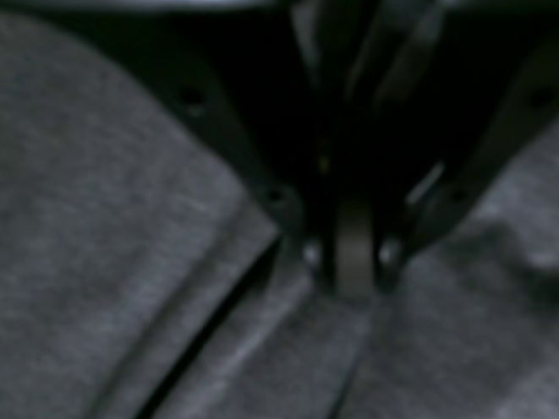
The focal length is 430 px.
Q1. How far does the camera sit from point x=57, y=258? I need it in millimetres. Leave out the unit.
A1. 135

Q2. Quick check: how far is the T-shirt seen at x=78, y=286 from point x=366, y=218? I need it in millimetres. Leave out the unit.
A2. 86

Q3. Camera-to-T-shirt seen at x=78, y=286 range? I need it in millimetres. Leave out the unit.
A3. 136

